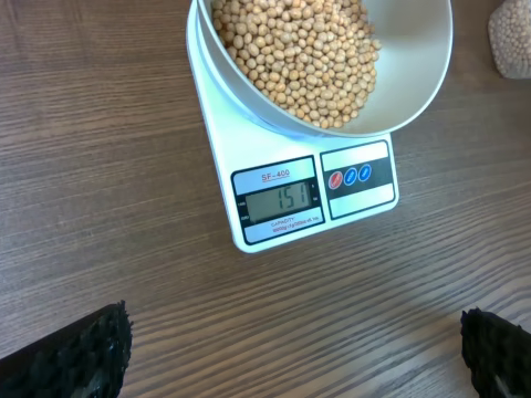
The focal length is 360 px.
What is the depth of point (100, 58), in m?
0.244
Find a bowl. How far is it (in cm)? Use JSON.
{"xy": [413, 21], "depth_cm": 25.6}
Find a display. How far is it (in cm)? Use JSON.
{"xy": [276, 202], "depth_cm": 27.0}
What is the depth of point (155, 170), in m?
0.255
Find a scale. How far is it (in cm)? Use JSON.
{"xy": [308, 182], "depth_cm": 28.0}
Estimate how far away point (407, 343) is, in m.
0.334
